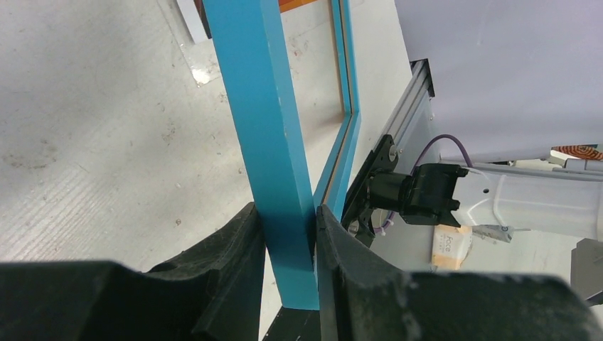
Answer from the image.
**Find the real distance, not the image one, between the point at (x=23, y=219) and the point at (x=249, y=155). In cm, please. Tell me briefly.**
roughly 17.4 centimetres

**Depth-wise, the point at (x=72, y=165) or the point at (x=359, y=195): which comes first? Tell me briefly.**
It looks like the point at (x=72, y=165) is nearer.

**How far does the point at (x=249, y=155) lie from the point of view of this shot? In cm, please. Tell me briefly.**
11.7 centimetres from the camera.

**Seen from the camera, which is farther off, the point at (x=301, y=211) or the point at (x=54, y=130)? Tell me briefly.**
The point at (x=54, y=130) lies farther out.

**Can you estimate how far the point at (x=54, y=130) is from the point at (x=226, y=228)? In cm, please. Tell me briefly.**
Straight line: 16.6 centimetres.

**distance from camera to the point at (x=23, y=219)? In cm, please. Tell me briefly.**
That's 19.0 centimetres.

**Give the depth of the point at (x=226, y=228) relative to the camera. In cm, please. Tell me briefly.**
The depth is 10.6 centimetres.

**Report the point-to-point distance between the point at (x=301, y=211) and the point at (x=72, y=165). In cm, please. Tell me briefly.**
roughly 17.6 centimetres

